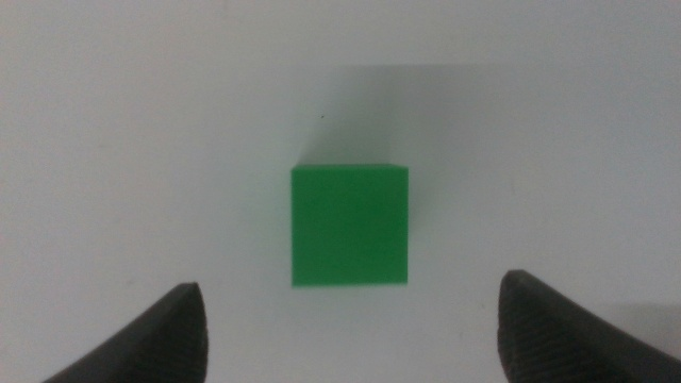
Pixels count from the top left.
[request] What's the camera's distance to the spot at (435, 199)? Use a full sentence.
[reply] The spot at (435, 199) lies at roughly 24.2 centimeters from the camera.
[request] Range to the spot at (621, 76)? Use a full sentence.
[reply] From the look of it, the spot at (621, 76) is 24.3 centimeters from the camera.
[request] Determine the distance from the spot at (414, 225) to the green cube at (349, 226). Use a full sentence.
[reply] The distance of the spot at (414, 225) from the green cube at (349, 226) is about 6.0 centimeters.
